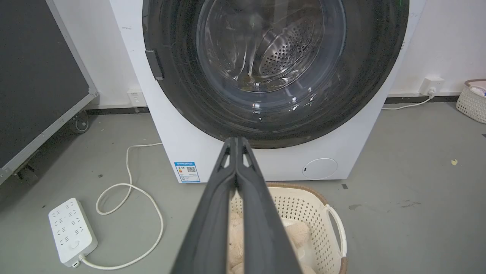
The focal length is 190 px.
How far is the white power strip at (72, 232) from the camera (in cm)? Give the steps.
Actual size ≈ 10.8 cm
Endpoints: (55, 241), (90, 225)
Size in pixels = sqrt((90 - 55)^2 + (241 - 225)^2) = 38 px
Depth = focal length * actual size / size in pixels = 190 * 10.8 / 38 = 54.0 cm
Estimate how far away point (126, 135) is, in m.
0.98
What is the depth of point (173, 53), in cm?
37.5
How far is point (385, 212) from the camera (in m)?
0.58
